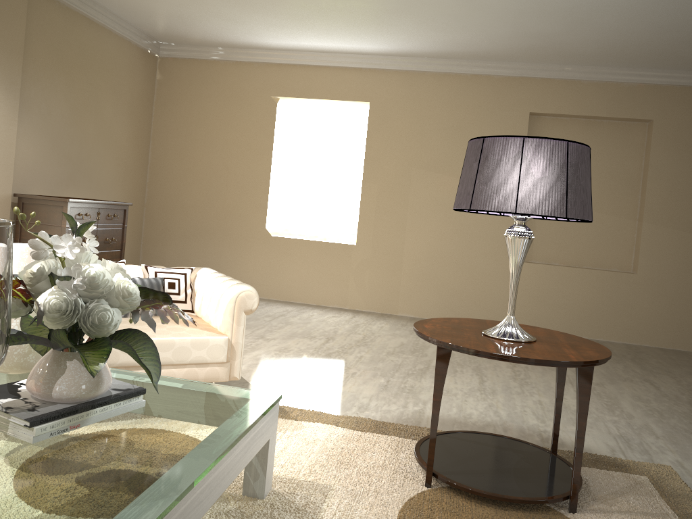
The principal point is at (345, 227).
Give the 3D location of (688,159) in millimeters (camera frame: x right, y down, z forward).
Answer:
(2914, -581, 5095)

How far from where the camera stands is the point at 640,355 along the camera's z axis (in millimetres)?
4688

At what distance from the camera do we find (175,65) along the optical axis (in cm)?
592

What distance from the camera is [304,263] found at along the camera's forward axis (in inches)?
224

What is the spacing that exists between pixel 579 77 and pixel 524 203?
3842 millimetres

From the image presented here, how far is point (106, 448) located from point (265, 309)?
10.1ft

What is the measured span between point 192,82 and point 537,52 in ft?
10.6

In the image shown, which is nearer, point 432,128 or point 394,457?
point 394,457

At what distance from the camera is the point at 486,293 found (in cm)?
539

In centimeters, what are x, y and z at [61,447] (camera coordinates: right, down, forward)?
(-319, 246, 670)

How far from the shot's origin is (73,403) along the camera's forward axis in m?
1.46

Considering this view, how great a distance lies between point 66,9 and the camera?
455cm

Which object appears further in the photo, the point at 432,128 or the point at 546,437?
the point at 432,128

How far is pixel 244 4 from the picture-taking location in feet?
14.7

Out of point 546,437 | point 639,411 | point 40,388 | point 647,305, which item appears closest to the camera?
point 40,388

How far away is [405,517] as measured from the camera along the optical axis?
1.75m

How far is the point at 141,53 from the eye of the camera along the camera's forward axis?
565 centimetres

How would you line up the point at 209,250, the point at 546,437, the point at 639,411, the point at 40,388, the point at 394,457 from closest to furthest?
the point at 40,388 → the point at 394,457 → the point at 546,437 → the point at 639,411 → the point at 209,250

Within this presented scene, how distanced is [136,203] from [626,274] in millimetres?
4556

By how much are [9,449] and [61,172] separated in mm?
3792

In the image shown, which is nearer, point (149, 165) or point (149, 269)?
point (149, 269)

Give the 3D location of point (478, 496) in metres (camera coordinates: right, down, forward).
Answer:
(0.43, 0.87, 1.95)

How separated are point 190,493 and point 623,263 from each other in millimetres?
4961
